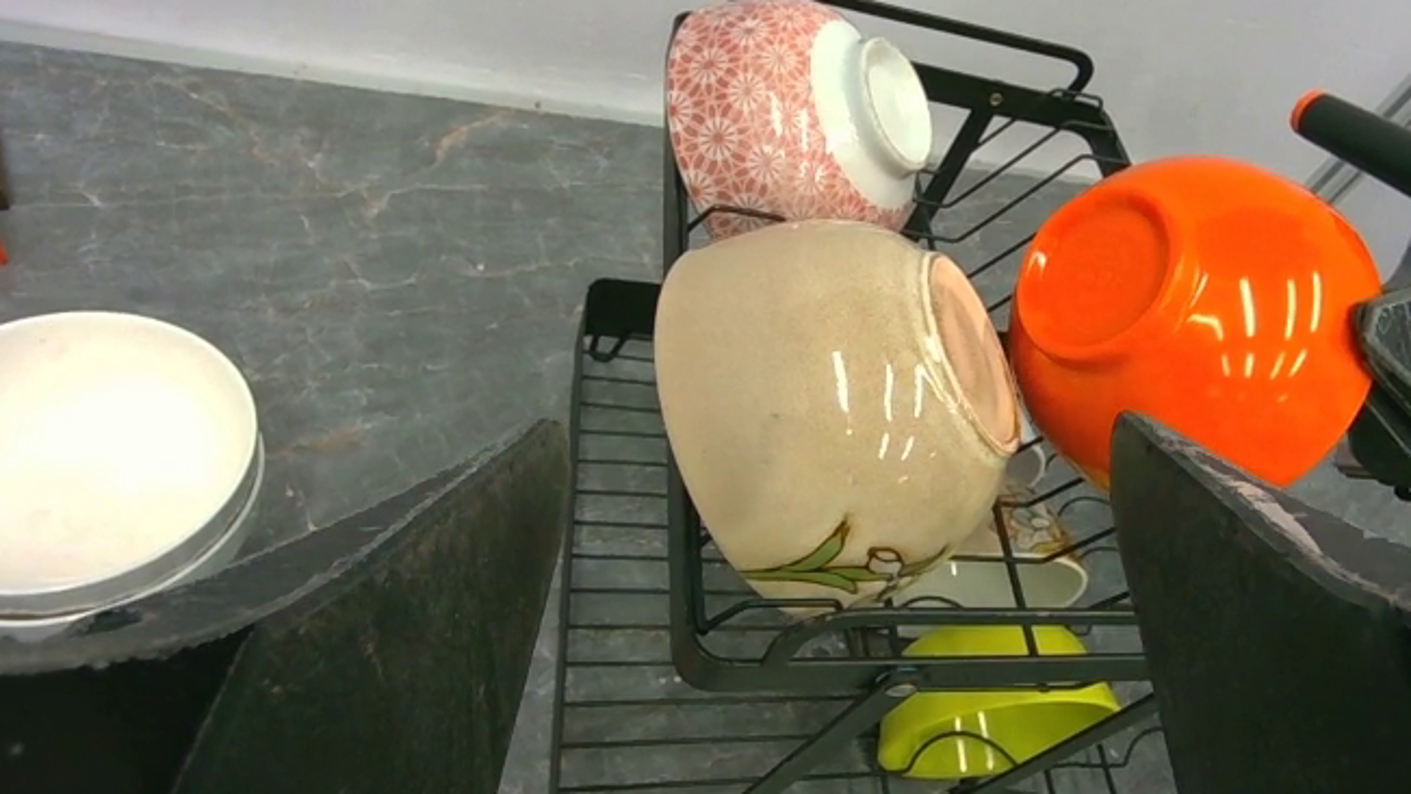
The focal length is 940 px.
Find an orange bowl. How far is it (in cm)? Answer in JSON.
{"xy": [1199, 270], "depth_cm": 24.8}
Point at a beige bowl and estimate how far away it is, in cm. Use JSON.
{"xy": [829, 356], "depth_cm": 22.5}
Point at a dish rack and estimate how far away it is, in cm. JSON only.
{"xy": [746, 753], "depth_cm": 44.4}
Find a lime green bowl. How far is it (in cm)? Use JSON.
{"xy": [956, 736], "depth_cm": 45.1}
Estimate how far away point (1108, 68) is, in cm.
79.8
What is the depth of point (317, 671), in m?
0.078
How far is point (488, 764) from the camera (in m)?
0.114
